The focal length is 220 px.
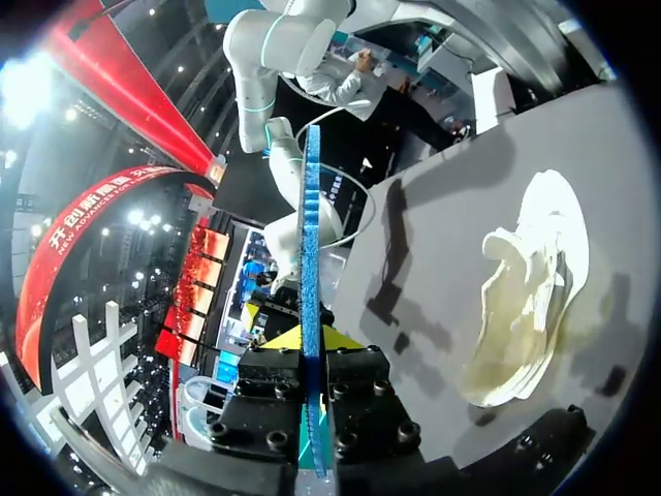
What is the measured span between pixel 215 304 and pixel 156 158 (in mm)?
4901

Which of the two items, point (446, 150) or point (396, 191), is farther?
point (396, 191)

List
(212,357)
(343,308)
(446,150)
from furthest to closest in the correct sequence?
(212,357), (343,308), (446,150)

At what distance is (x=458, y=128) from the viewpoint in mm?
1515

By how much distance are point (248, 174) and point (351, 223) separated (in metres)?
1.488

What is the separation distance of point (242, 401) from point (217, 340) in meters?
7.938

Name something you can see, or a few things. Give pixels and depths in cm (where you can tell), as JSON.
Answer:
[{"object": "insole", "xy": [311, 237], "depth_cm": 9.8}, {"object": "shoe", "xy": [530, 295]}]

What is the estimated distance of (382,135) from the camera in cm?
292.8

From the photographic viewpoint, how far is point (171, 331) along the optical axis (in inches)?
234.90

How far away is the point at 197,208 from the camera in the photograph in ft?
21.507

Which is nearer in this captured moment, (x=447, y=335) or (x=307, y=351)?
(x=307, y=351)

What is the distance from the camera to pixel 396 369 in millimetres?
406

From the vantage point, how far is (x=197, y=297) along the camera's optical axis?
21.034 ft

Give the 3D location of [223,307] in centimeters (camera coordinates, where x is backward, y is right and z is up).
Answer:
(-659.2, -327.4, -204.3)

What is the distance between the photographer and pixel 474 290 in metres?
0.293

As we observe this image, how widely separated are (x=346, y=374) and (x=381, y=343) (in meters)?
0.493

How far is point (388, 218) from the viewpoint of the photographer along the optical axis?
2.337 feet

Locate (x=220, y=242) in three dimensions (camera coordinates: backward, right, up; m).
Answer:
(-6.717, -3.352, 0.128)
